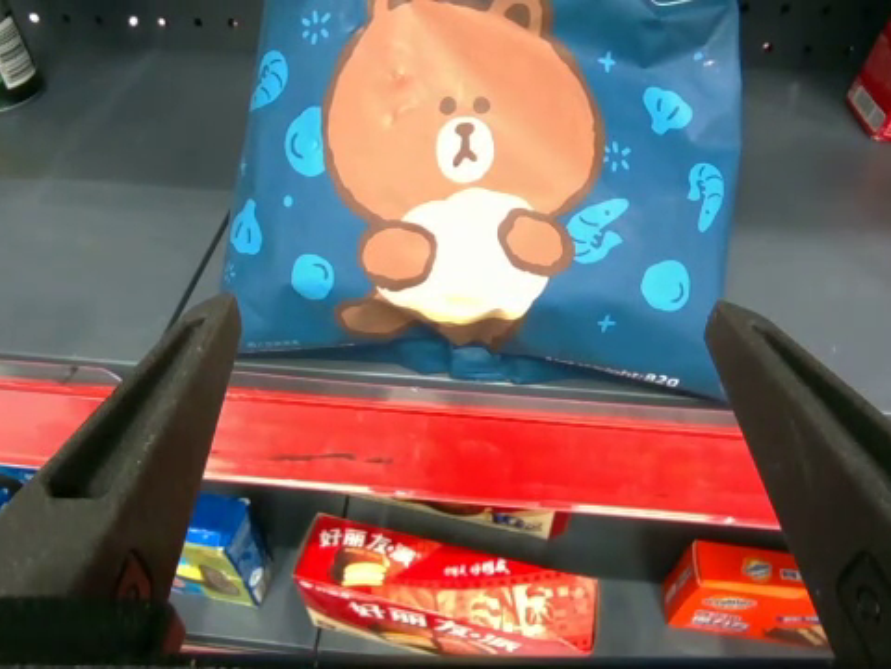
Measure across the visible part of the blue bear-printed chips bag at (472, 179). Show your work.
Real size: about 16.4 cm
Edge pixels: (243, 163), (730, 198)
Size in the image = sqrt((730 - 243)^2 + (198 - 163)^2) = 488 px
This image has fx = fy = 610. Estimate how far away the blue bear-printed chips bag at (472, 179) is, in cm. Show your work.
Depth = focal length * real size / size in the image = 610 * 16.4 / 488 = 20.5 cm
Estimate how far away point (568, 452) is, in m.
0.233
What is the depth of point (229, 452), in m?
0.248
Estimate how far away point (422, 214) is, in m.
0.189
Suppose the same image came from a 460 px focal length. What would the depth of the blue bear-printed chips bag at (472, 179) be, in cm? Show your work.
Depth = focal length * real size / size in the image = 460 * 16.4 / 488 = 15.5 cm
